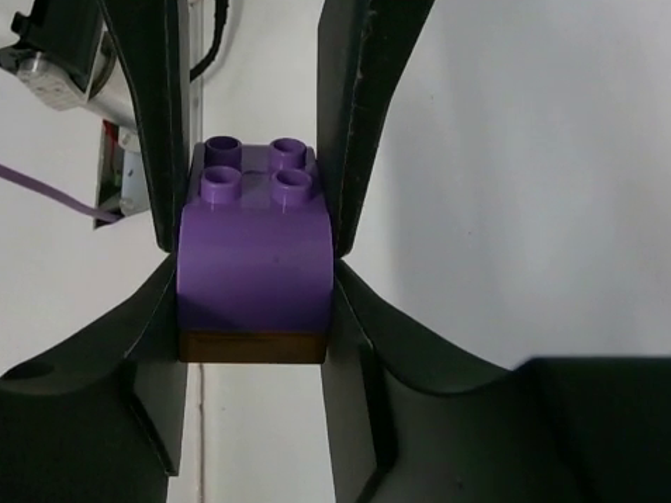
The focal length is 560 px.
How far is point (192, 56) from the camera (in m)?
0.494
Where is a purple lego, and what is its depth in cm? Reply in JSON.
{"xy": [256, 238], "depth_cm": 11.6}
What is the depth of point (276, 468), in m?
0.330
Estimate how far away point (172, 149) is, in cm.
11.2
